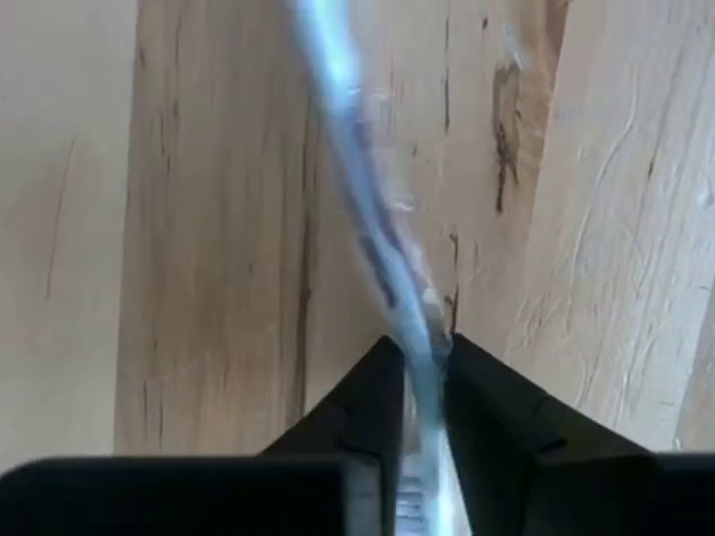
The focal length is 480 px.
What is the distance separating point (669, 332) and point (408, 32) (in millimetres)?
77

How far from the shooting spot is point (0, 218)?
9.3 centimetres

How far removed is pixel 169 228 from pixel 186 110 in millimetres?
21

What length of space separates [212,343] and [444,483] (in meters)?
0.053

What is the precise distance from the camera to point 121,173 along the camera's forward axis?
0.287 ft

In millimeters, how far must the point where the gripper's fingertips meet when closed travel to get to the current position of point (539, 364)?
25

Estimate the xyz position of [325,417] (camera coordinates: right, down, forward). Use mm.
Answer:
(-4, 21, 67)

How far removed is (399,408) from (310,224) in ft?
0.118

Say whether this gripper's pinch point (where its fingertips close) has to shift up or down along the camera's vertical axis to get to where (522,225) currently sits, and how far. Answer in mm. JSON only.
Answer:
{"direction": "up", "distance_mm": 26}

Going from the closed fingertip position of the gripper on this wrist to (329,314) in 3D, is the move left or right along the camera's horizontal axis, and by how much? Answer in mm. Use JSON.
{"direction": "left", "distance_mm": 21}

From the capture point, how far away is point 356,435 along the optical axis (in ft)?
0.202

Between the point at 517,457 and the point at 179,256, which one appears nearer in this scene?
the point at 517,457

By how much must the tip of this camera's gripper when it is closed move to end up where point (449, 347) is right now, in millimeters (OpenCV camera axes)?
(2, -2, -13)

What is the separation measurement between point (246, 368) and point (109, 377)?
1.05 inches

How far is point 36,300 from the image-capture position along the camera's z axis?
94 mm

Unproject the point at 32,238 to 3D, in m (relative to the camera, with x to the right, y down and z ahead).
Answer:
(-0.060, -0.005, 0.092)

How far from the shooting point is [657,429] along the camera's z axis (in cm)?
9.7

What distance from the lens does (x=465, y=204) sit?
0.285 ft

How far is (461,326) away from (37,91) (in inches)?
3.45

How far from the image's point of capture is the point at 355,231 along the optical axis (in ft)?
0.288

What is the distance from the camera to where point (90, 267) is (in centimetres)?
9.1

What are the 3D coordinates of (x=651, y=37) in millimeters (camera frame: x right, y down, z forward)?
(53, -41, 83)

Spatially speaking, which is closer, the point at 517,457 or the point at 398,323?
the point at 517,457

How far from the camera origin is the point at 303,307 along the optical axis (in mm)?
91
